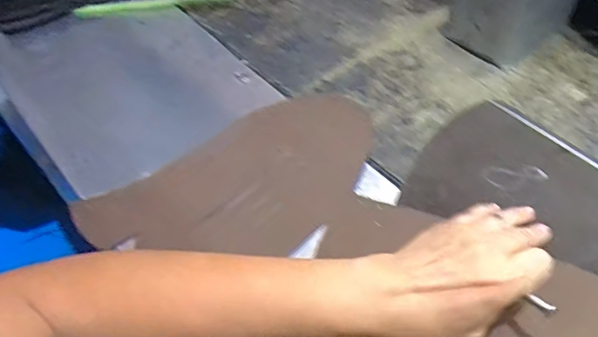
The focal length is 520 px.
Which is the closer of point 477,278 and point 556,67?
point 477,278

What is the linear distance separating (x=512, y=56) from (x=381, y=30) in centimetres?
18.0

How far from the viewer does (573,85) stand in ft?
2.012

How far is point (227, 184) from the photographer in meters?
0.522

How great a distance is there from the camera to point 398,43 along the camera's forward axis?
0.692 metres

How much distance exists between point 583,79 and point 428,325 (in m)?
0.479

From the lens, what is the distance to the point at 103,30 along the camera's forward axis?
2.746 feet

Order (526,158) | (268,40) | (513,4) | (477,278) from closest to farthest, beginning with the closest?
(477,278)
(526,158)
(513,4)
(268,40)

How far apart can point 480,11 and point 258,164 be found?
330 mm

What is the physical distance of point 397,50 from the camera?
0.684 m

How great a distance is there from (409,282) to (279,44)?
446 mm

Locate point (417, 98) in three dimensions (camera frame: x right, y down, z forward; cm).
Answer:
(14.6, -8.5, 62.1)

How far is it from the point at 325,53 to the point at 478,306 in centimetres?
46.0

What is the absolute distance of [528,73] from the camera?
628mm

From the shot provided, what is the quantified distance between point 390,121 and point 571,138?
0.206 meters

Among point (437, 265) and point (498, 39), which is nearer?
point (437, 265)

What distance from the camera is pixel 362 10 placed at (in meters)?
0.768

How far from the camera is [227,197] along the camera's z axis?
1.701 feet

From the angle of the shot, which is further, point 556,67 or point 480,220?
point 556,67

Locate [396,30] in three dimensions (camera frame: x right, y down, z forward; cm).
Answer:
(13.5, -18.7, 70.8)

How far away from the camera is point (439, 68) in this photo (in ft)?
2.144

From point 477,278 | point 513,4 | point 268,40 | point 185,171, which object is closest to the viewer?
point 477,278

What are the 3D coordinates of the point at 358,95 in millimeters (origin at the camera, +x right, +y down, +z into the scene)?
(73, -86, 619)
